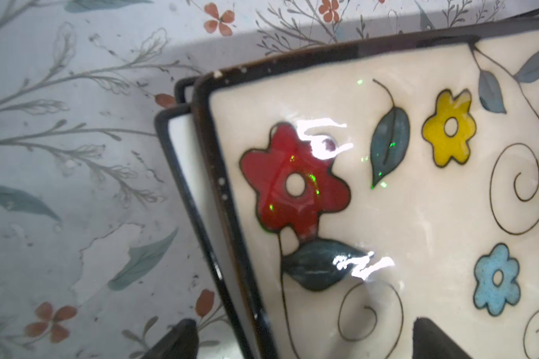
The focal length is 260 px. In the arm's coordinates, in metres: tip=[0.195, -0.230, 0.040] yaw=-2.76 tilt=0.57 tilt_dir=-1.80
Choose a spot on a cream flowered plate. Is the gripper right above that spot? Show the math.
Cream flowered plate: at (403, 158)
Going straight down, the gripper lands at: (304, 333)
Error right in the picture ≈ 0.046 m
Error up in the picture ≈ 0.061 m
Picture right, in the arm's axes = (cos(yaw), sin(yaw)) = (cos(-2.76), sin(-2.76)) = (-0.928, -0.372)
Picture up, in the arm's axes = (-sin(yaw), cos(yaw)) = (0.372, -0.928)
Move = error right × picture right + error up × picture up = 0.046 × (-0.928, -0.372) + 0.061 × (0.372, -0.928) = (-0.020, -0.074) m
New position = tip + move = (0.195, -0.230) + (-0.020, -0.074) = (0.175, -0.304) m
Length of the move = √((-0.020)² + (-0.074)²) = 0.077 m
Lined up (within 0.02 m)? 0.077 ≥ 0.02, so no
